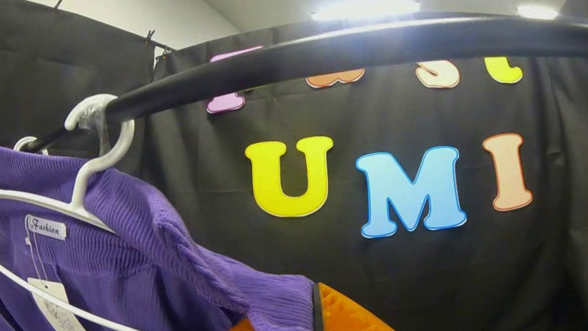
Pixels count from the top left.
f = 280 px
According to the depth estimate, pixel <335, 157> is 106.2 cm from the camera.
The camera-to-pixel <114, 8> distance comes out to 115.4 cm.
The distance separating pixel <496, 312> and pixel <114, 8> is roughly 268.8 cm.
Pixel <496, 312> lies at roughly 75.9 cm from the camera.
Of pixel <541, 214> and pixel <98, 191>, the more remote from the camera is pixel <541, 214>.
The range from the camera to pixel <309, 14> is 265.9 cm.
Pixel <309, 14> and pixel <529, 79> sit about 254.3 cm from each other.
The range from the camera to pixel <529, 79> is 80.9 cm.
